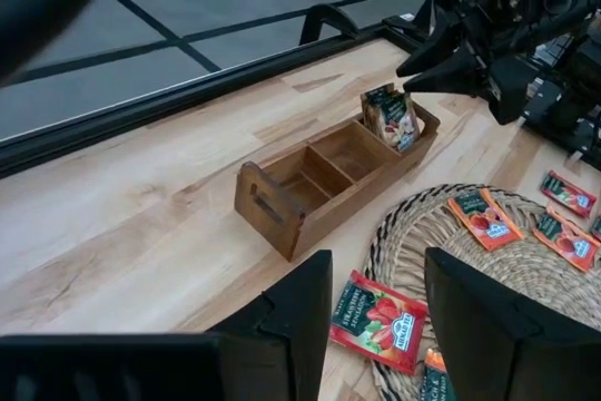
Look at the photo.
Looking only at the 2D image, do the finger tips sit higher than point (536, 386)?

Yes.

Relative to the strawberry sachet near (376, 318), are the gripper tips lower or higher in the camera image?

The gripper tips are higher in the camera image.

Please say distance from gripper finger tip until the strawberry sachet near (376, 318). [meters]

About 0.198 m straight-line.

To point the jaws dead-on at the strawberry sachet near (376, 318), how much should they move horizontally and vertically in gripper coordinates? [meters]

The gripper should go 0.013 m to the right and 0.132 m down.

